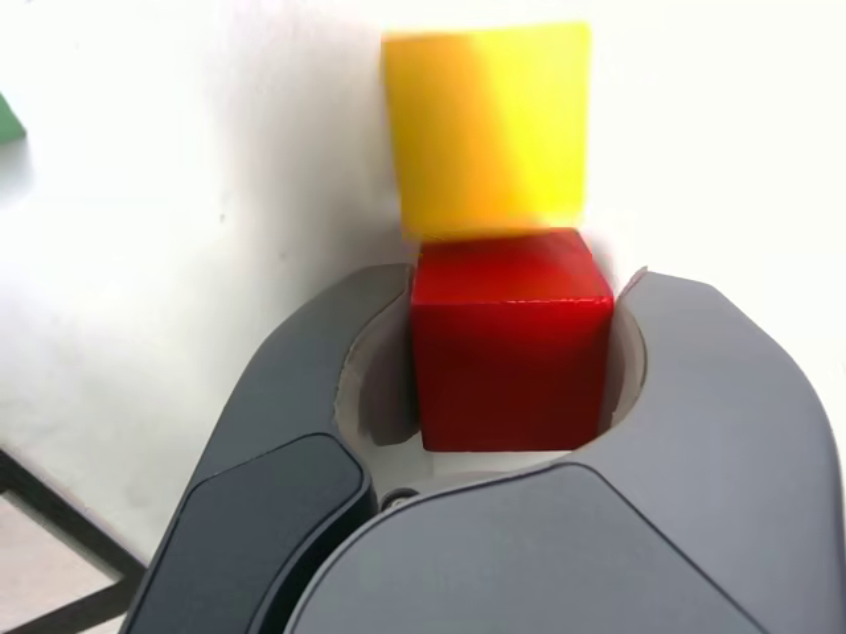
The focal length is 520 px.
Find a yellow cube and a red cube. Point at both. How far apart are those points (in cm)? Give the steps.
Yellow cube: pixel (485, 105), depth ≈ 12.5 cm
Red cube: pixel (516, 369), depth ≈ 10.8 cm
Gap across the image ≈ 6.2 cm
Depth gap = 12.5 - 10.8 = 1.7 cm
Total distance = √(gap across the image² + depth gap²) = √(6.2² + 1.7²) = 6.4 cm
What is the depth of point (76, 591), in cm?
22.4
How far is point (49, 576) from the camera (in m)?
0.219
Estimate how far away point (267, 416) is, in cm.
8.0
